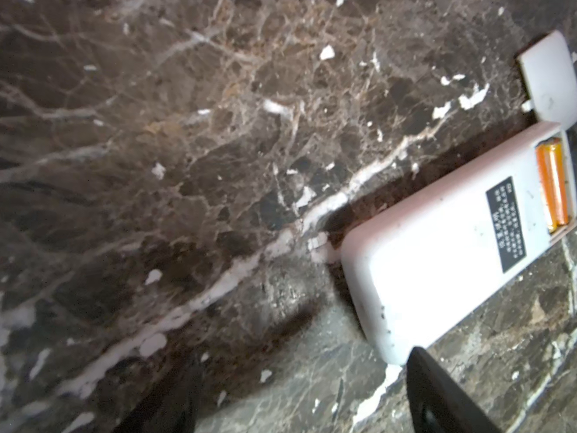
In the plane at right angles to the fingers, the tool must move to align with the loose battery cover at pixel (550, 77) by thirteen centimetres to the right and seven centimetres up.
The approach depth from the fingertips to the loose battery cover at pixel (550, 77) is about ten centimetres.
